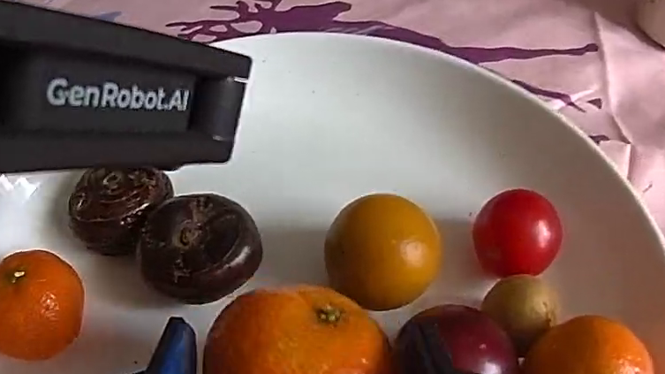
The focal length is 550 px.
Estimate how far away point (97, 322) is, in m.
0.179
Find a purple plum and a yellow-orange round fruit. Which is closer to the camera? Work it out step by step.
Purple plum: pixel (476, 351), depth ≈ 13.0 cm
Yellow-orange round fruit: pixel (383, 251), depth ≈ 15.9 cm
Depths: 13.0 < 15.9
Closer to the camera: purple plum
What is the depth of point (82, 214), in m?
0.185
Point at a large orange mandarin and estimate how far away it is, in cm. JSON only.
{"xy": [301, 373], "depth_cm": 9.9}
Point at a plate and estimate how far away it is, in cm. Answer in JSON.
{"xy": [401, 112], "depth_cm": 22.3}
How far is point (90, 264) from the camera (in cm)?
19.4
